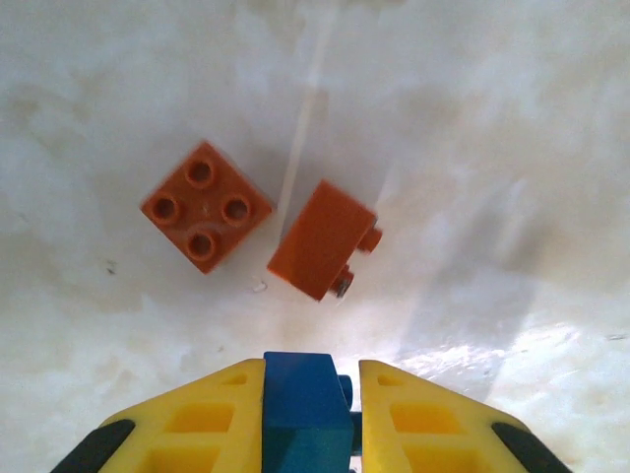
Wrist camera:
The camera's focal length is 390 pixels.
distance from point (149, 270) to the blue lego seen at (306, 408) is roughly 9cm
A straight line from point (537, 243) to point (27, 392) would be 21cm long.
The distance from the camera to point (570, 252) comes out to 14cm.
Point (148, 387) appears at a camera distance of 15cm.
Looking through the camera, the blue lego seen at (306, 408) is about 8cm away.
In the real scene, point (203, 85) and point (227, 346) are separated by 10cm, point to point.
Along the camera's viewing axis, point (149, 270) is 15cm out.
